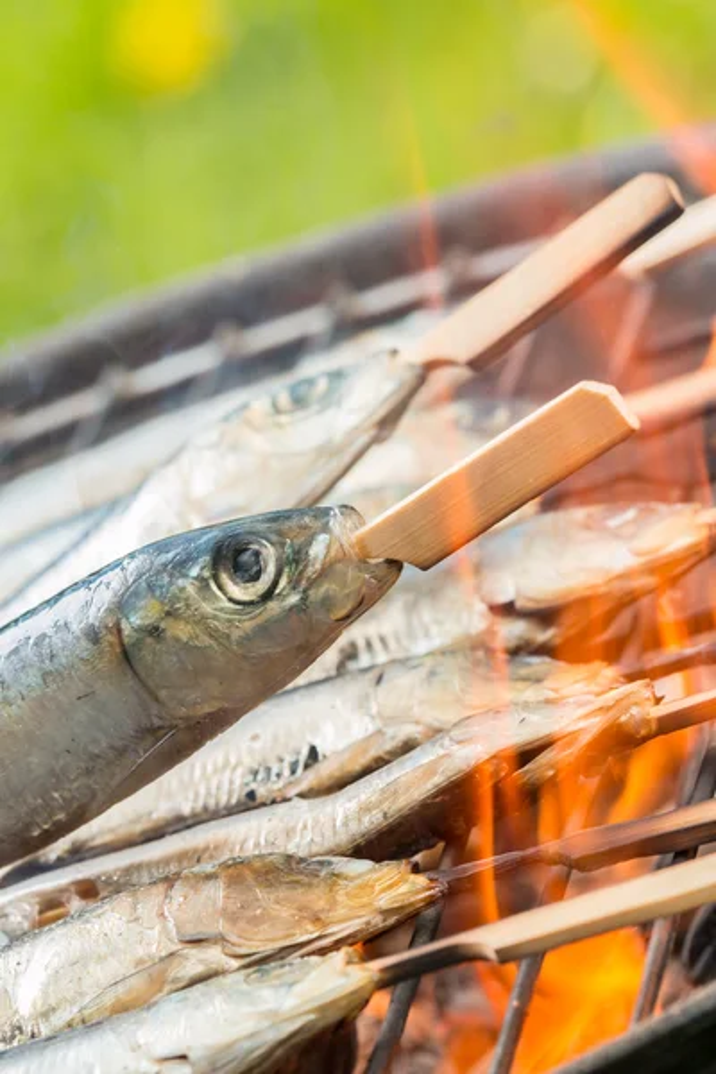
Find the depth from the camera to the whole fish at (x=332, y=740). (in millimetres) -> In camera coordinates, the whole fish at (x=332, y=740) has a depth of 317 mm.
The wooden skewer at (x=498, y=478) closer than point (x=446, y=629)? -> yes
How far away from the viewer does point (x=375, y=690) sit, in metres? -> Point (x=375, y=690) lies at roughly 0.316 m from the camera.
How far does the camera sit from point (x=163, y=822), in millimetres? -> From where the picture was taken, point (x=163, y=822) is about 322 mm away.
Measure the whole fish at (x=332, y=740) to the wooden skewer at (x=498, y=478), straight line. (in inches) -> Between the whole fish at (x=332, y=740) and the wooden skewer at (x=498, y=478), the distance is 3.5 in.
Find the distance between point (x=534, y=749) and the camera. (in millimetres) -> The camera is separated from point (x=534, y=749) by 269 mm.
